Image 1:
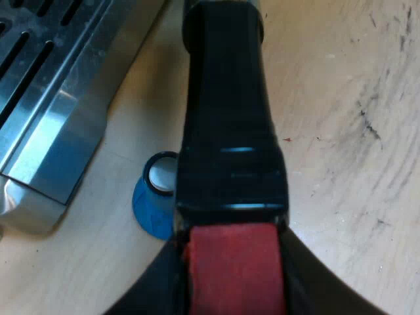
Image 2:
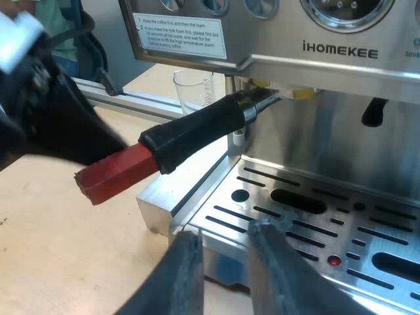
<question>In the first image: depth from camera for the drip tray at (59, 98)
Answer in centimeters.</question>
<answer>22 centimetres.</answer>
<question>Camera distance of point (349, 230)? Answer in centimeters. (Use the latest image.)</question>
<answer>36 centimetres.</answer>
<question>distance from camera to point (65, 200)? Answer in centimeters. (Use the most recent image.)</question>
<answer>54 centimetres.</answer>
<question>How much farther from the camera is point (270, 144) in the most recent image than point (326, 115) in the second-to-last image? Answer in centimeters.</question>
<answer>14 centimetres.</answer>
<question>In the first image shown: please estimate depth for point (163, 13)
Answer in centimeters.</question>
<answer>31 centimetres.</answer>
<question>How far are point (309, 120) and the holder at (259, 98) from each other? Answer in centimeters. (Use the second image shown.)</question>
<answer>10 centimetres.</answer>
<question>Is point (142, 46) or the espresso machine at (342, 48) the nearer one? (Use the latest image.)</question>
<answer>The espresso machine at (342, 48).</answer>
